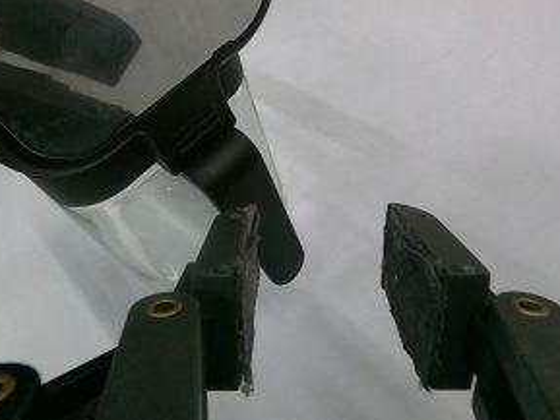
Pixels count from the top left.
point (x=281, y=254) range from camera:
5.3 inches
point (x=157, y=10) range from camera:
3.2 inches
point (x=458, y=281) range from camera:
2.8 inches
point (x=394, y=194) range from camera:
7.0 inches
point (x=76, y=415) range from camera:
2.4 inches
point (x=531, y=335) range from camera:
2.4 inches
